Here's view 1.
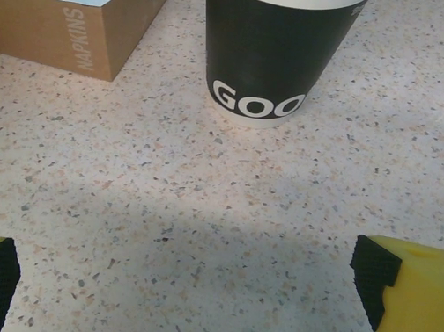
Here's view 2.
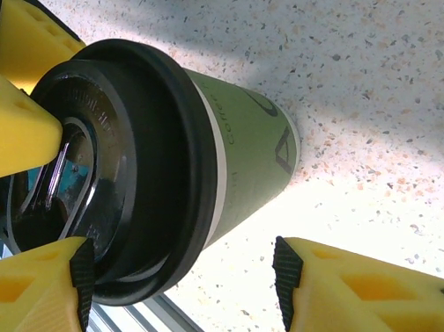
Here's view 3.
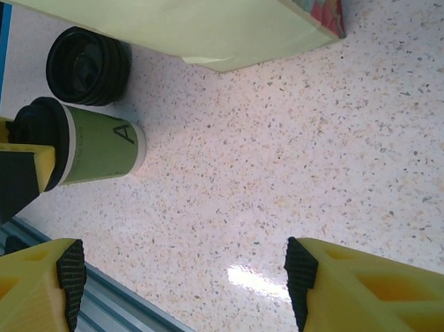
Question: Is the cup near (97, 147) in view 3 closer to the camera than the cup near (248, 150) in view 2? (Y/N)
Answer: N

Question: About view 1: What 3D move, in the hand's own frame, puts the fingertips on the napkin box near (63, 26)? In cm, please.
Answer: Left 7.4 cm; up 3.4 cm; forward 15.0 cm

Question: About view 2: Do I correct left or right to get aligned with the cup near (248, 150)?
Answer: Right

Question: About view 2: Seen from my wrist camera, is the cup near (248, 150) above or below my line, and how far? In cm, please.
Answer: Up 0.9 cm

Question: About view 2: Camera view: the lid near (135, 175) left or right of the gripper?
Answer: Left

